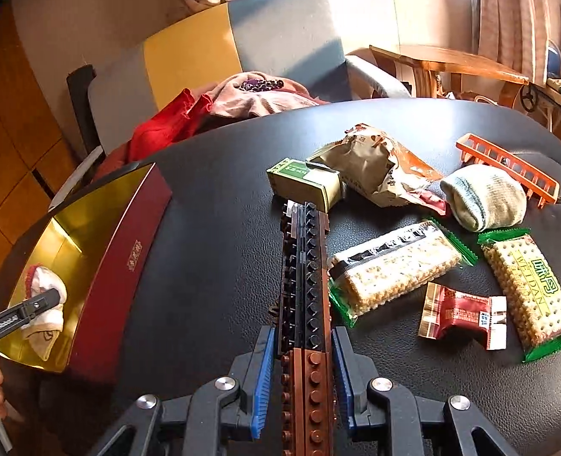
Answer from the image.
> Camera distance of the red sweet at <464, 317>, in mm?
Roughly 121 millimeters.
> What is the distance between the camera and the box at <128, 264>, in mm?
It's about 225 millimeters away.
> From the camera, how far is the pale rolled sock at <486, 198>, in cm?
The depth is 16.9 centimeters.
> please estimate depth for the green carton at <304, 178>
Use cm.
Maybe 23.9 centimeters.
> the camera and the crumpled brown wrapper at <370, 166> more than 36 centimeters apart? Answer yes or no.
no
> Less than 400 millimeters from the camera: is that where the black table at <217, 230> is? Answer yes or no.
yes
